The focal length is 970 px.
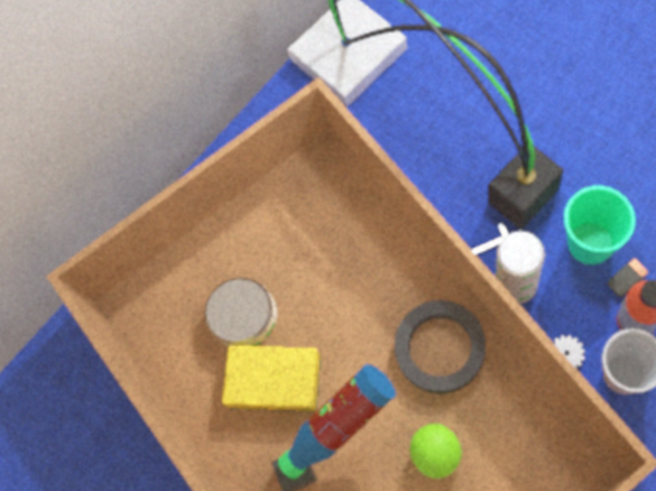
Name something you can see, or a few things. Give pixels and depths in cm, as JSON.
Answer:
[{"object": "can", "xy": [240, 312], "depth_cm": 120.9}, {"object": "cup", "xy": [596, 223], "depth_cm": 121.0}]

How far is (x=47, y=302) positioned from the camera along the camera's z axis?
156.0cm

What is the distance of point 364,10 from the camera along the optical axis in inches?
51.99

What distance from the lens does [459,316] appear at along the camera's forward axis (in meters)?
1.18

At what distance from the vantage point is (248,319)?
1205 mm

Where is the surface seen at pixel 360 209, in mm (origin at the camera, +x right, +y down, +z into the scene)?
(44, -47, 1265)

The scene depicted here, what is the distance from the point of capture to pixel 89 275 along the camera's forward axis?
1215mm

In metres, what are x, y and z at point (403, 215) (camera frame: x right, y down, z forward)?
(0.099, -0.039, 1.254)

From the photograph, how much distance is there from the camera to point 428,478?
3.776 ft

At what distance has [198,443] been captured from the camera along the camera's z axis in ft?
3.95

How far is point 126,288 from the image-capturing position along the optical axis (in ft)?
4.19
